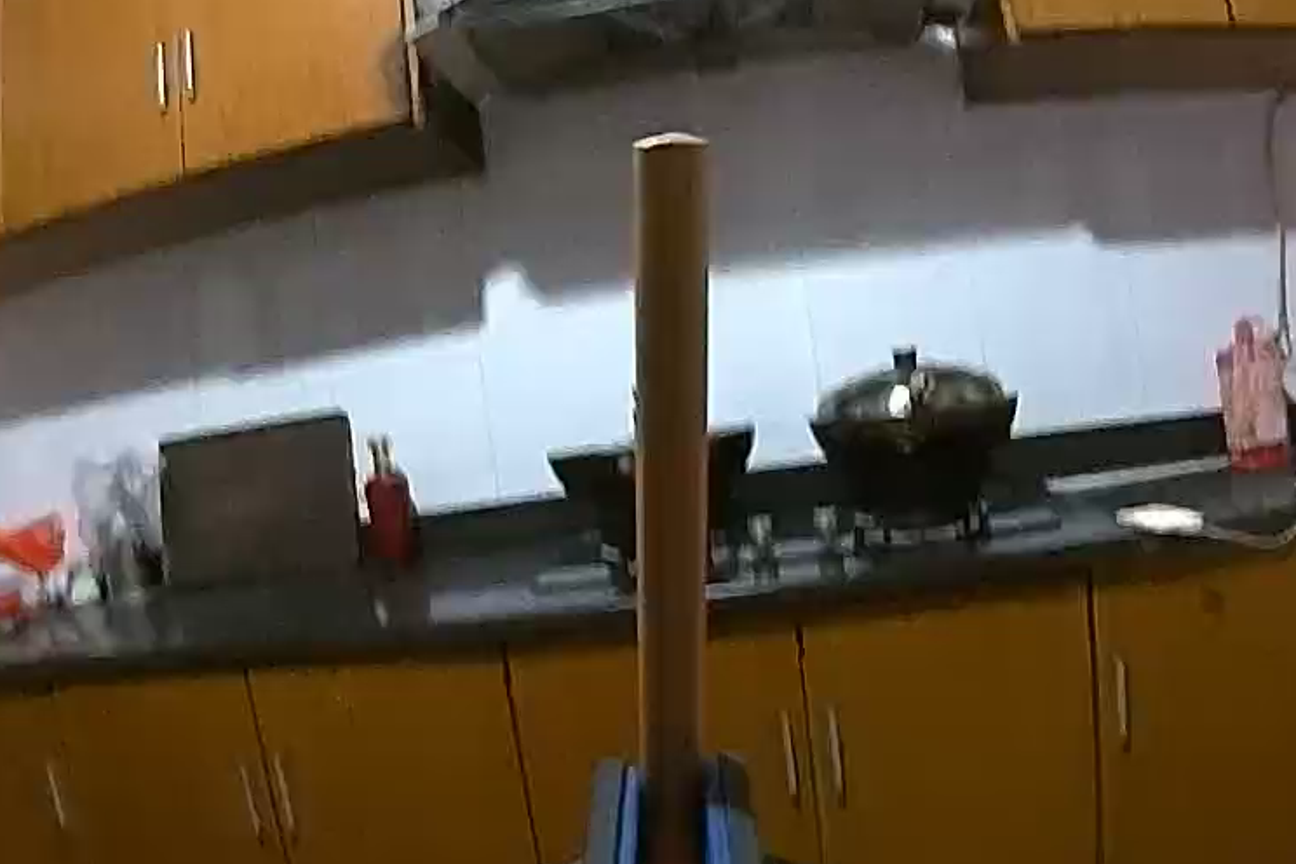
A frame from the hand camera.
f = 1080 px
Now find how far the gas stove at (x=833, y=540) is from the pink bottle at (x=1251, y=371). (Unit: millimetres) 877
